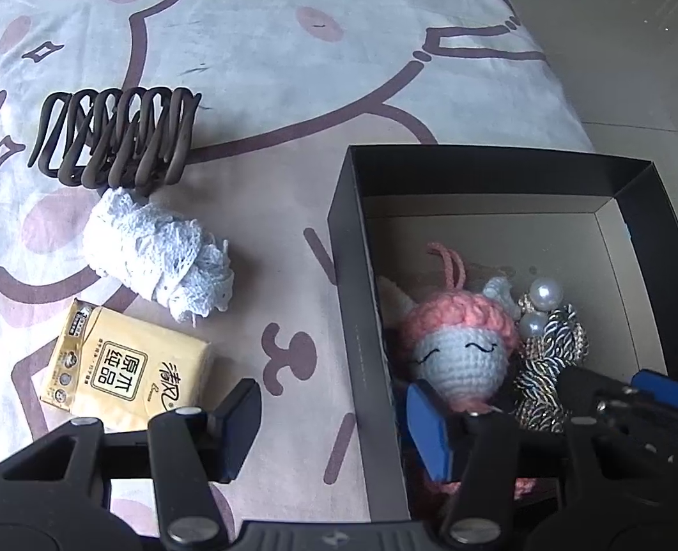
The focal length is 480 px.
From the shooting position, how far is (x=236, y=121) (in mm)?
287

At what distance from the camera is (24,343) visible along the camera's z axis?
0.217m

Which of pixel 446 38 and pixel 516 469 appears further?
pixel 446 38

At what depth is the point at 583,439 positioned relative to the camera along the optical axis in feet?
0.274

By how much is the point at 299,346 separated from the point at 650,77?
0.847m

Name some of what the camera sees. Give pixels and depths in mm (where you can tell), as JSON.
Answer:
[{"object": "tiled floor", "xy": [656, 38], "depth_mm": 758}, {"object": "cartoon bear cloth", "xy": [270, 6], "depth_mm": 338}, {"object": "yellow tissue pack", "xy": [125, 371], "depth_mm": 198}, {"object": "black box", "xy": [353, 273]}]

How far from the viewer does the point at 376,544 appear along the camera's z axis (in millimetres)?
57

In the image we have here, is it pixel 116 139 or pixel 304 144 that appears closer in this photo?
pixel 116 139

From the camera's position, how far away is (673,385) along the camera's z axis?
0.576ft

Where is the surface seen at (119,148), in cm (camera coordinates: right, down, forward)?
(-11.6, -6.7, 22.7)

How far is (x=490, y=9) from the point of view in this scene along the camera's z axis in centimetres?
38.4

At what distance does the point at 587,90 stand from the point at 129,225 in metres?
0.692

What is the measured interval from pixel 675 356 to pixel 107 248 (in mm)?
324

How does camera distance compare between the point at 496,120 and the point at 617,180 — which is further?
the point at 496,120

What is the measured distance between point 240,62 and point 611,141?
0.548 meters

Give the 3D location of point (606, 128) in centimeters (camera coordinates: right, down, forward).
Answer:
(39.4, -21.7, 60.2)

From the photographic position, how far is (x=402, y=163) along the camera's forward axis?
223 millimetres

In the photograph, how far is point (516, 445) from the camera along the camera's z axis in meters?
0.085
